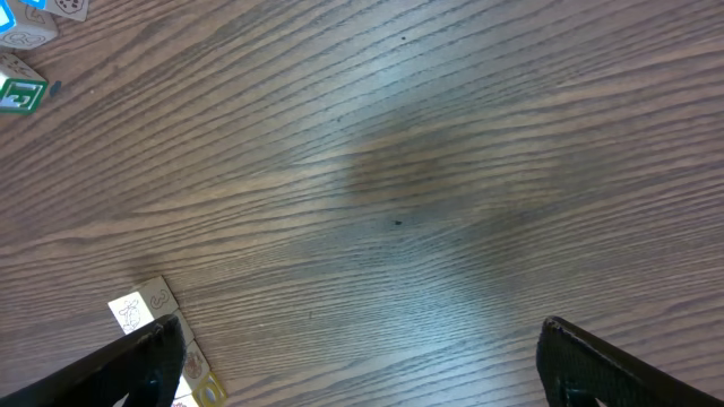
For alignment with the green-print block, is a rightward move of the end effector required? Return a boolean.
false

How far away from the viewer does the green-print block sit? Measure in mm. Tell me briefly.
256 mm or so.

